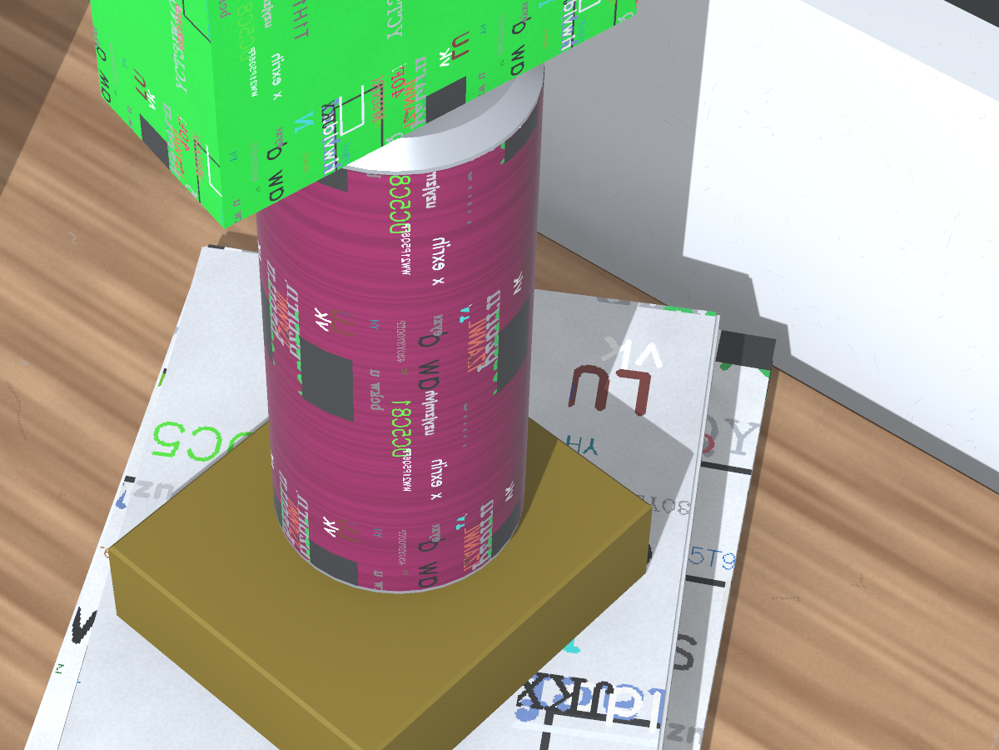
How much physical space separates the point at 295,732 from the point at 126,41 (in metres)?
0.174

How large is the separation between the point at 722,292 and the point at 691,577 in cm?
9.8

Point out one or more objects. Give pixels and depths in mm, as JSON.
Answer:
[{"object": "can", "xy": [406, 347], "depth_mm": 544}]

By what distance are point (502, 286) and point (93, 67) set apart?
27.7 centimetres

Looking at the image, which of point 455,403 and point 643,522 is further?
point 643,522

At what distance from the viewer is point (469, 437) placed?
0.572 metres

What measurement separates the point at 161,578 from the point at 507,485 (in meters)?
0.076

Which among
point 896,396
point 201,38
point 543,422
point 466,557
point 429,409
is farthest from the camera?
point 896,396

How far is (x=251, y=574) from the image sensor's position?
61.2cm

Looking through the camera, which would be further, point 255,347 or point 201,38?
point 255,347

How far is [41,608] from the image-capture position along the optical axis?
0.678 metres

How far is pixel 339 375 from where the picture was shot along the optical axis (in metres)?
0.554

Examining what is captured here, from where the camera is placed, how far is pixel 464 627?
1.984 ft

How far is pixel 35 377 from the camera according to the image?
722 mm

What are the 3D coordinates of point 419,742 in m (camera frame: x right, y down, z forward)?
(-0.016, 0.075, 0.600)

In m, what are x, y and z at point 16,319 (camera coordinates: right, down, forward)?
(-0.121, -0.014, 0.734)

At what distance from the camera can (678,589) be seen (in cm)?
64.4

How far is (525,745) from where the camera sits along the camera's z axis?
0.618m
